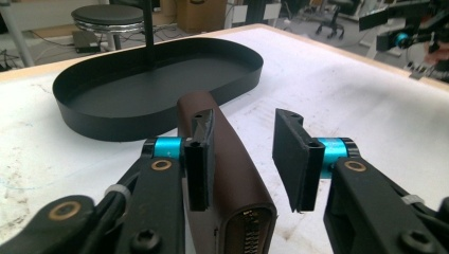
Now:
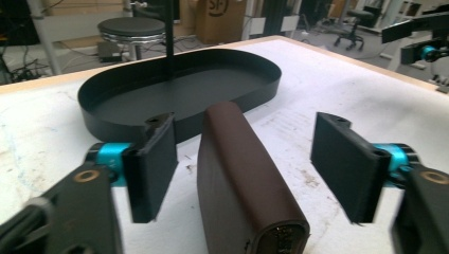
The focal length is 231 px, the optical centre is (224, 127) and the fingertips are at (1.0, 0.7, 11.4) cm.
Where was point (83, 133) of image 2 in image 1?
[60, 128]
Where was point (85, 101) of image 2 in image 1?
[61, 93]
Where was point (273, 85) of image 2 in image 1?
[255, 73]
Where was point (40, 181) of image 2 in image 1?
[17, 178]
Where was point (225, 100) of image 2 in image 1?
[205, 89]
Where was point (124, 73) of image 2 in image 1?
[102, 64]
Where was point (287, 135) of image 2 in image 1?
[269, 123]
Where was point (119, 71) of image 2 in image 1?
[96, 62]
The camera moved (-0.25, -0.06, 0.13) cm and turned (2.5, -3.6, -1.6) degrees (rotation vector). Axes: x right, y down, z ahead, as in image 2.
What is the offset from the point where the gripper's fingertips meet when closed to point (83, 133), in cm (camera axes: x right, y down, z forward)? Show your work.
Same point in image 1: (60, 128)
Lens distortion: small
Without the rotation = (60, 128) rotated by (-2.5, 3.6, 1.6) degrees = (81, 134)
Disparity in x = 81 - 83 = -2 px, too small to triangulate
Depth ≈ 24.5 cm
Right of the camera ≈ -15.2 cm
Down from the camera ≈ 0.7 cm
From the fingertips = (right, down, depth) - fingertips = (-15.2, 0.7, 24.5) - (1.0, 0.7, 11.4) = (-16.2, 0.0, 13.1) cm
Between the fingers? no
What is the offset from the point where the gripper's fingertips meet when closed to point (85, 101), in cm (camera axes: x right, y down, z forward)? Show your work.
Same point in image 1: (61, 93)
Lens distortion: small
Without the rotation = (61, 93) rotated by (-2.5, 3.6, 1.6) degrees = (83, 100)
Disparity in x = 83 - 85 = -2 px, too small to triangulate
Depth ≈ 26.6 cm
Right of the camera ≈ -16.2 cm
Down from the camera ≈ -3.0 cm
From the fingertips = (right, down, depth) - fingertips = (-16.2, -3.0, 26.6) - (1.0, 0.7, 11.4) = (-17.2, -3.7, 15.2) cm
Between the fingers? no
